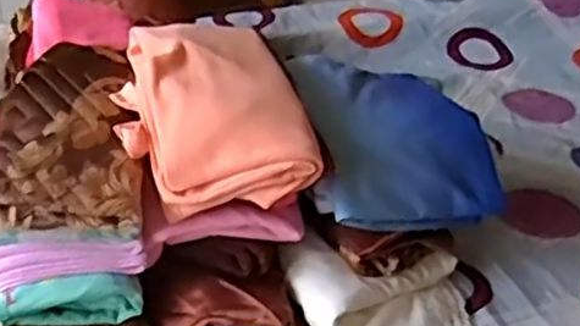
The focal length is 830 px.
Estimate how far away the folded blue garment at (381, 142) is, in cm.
81.7
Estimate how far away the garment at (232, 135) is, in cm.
75.5
